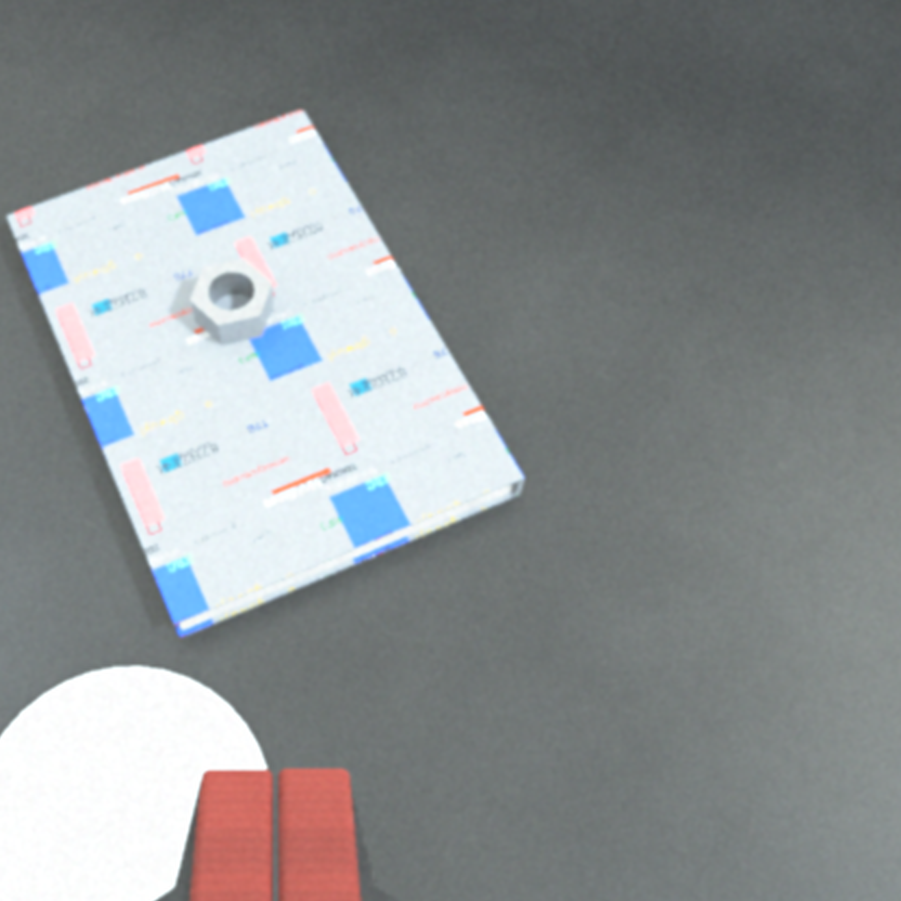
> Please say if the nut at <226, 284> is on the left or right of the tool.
left
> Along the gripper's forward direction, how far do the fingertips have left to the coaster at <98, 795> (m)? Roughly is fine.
0.16
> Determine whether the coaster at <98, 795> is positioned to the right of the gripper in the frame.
No.
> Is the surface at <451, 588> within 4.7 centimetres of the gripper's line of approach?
No.
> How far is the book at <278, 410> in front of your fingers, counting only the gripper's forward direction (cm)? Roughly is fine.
26
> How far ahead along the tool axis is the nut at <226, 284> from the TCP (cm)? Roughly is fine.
29
